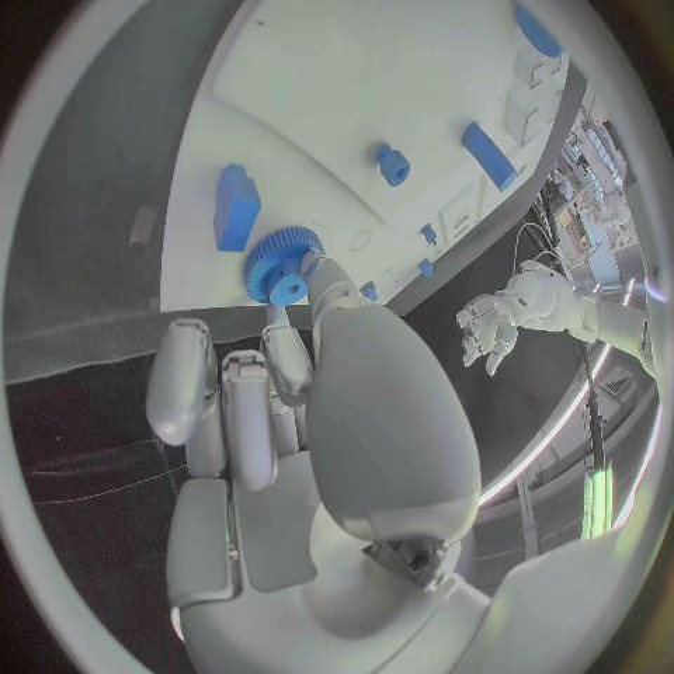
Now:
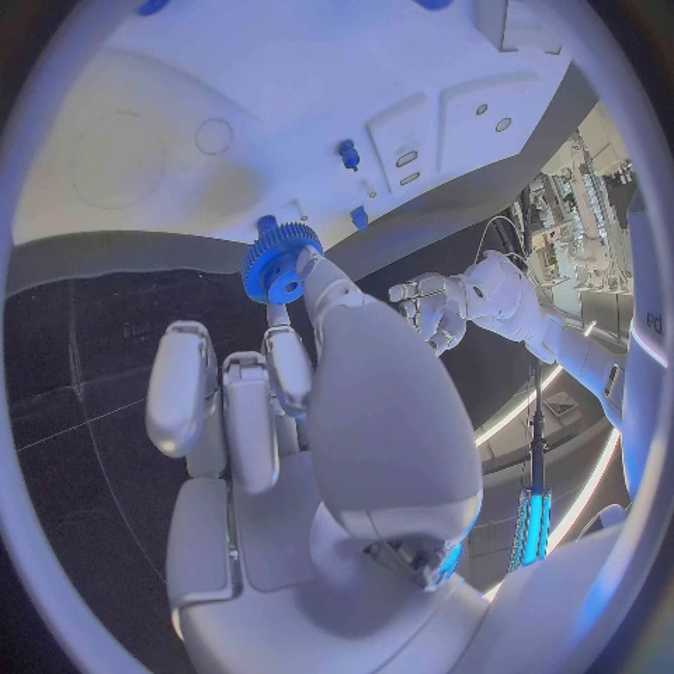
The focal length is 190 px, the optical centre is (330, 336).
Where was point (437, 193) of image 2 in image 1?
[477, 228]
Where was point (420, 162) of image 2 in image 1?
[468, 217]
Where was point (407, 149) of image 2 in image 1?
[462, 216]
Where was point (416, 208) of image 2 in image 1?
[462, 244]
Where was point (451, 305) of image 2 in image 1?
[502, 317]
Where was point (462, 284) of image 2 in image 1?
[508, 298]
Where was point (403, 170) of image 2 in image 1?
[458, 228]
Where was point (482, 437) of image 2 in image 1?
[544, 440]
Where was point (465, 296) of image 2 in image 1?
[512, 308]
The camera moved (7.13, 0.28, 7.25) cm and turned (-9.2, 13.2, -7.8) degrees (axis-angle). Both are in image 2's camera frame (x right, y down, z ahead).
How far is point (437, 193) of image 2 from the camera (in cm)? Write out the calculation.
Match in image 1: (477, 228)
Lens distortion: too large to triangulate
Depth by eye ≈ 24.8 cm
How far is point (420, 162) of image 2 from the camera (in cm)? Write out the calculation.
Match in image 1: (468, 217)
Lens distortion: too large to triangulate
Depth by eye ≈ 15.9 cm
